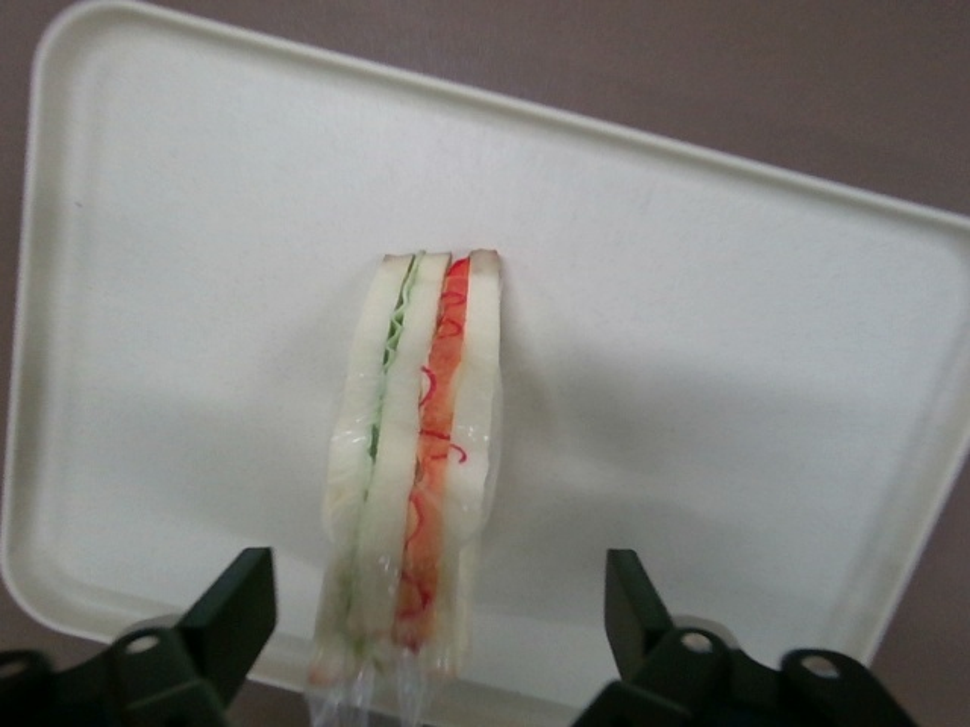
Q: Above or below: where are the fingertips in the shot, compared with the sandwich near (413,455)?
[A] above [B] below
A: [B]
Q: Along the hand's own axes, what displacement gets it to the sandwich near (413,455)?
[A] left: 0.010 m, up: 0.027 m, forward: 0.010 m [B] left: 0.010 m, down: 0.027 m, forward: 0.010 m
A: [A]
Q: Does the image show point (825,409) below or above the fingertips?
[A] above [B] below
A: [A]
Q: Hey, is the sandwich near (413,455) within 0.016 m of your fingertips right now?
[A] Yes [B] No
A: [B]
